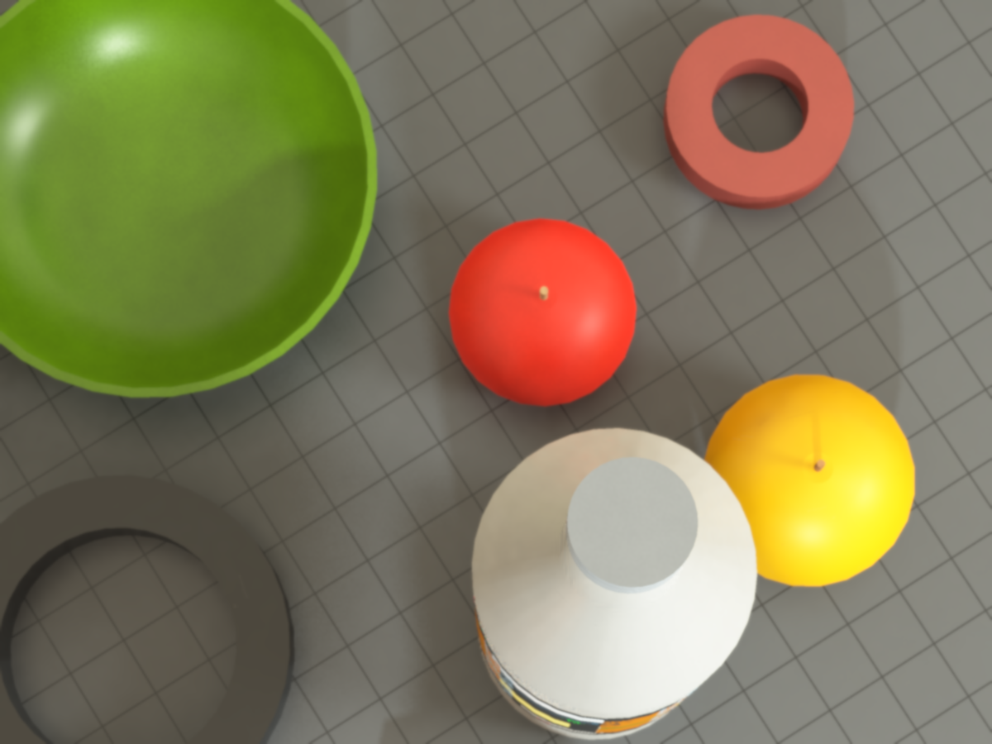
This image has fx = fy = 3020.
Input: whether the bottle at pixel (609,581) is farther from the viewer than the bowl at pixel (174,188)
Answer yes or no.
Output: no
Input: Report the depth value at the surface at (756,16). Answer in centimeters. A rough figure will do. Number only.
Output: 100
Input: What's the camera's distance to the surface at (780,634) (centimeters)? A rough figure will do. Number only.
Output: 99
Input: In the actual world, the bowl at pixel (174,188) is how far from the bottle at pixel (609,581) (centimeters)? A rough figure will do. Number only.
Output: 36
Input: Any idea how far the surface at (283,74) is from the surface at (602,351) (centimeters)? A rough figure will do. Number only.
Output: 15
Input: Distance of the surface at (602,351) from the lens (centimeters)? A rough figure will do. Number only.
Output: 96
